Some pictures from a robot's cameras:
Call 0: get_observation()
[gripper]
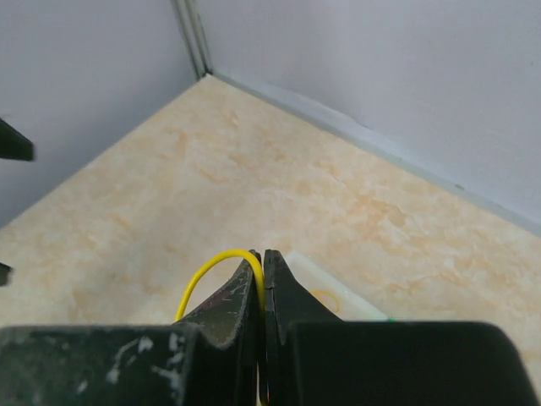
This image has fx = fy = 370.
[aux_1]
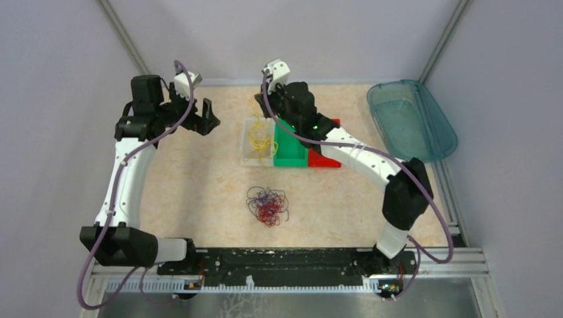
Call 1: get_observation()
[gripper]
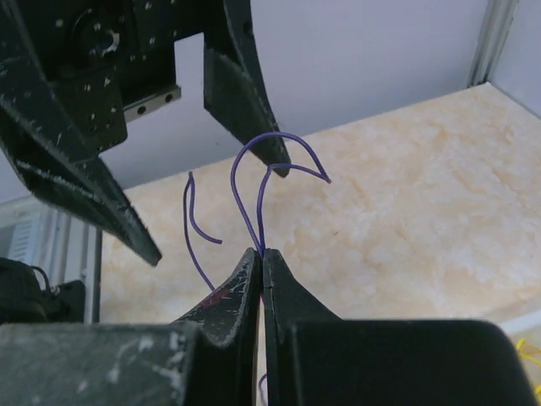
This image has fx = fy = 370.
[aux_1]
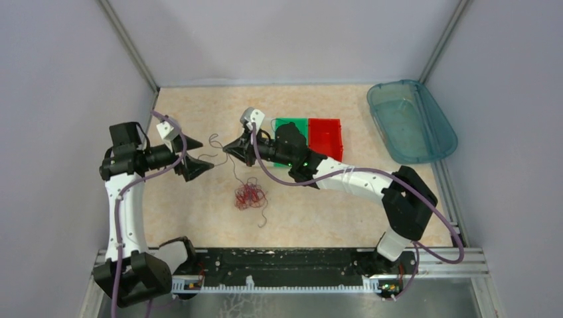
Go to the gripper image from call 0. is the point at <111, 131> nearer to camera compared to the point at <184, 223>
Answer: no
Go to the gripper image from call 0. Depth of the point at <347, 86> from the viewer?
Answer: 56.9 cm from the camera.
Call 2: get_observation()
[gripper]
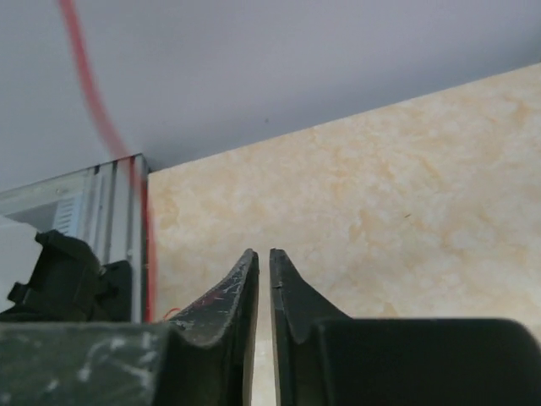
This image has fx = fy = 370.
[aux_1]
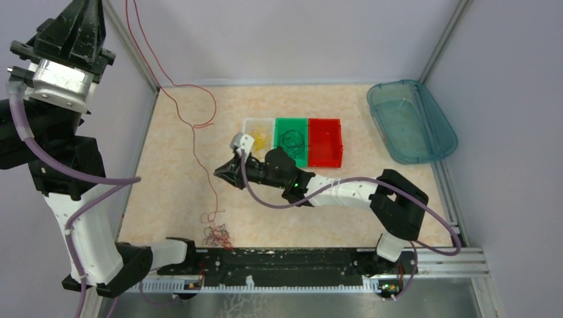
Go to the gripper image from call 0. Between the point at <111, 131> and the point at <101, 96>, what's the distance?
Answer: I'd say 7.0 cm.
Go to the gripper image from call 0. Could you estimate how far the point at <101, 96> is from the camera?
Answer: Roughly 63.4 cm.
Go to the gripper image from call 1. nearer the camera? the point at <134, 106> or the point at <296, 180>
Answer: Going with the point at <134, 106>.
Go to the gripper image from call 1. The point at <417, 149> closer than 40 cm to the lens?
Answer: no
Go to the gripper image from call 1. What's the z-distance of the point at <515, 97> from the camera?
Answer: Roughly 63.6 cm.
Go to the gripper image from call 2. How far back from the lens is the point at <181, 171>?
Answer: I'd estimate 55.6 cm.
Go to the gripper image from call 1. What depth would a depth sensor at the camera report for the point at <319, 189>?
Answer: It's 54.0 cm away.
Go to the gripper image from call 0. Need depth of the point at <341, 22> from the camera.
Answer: Depth: 49.4 cm.
